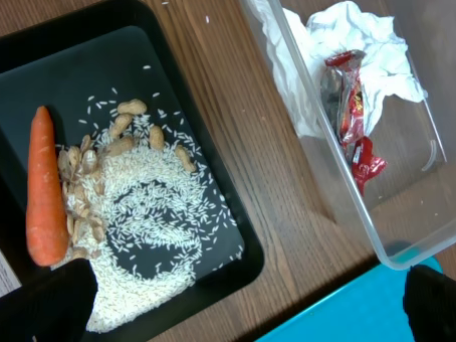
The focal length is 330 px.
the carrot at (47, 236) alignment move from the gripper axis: 16.9 cm to the left; 10.1 cm down
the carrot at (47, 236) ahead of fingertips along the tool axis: 14.2 cm
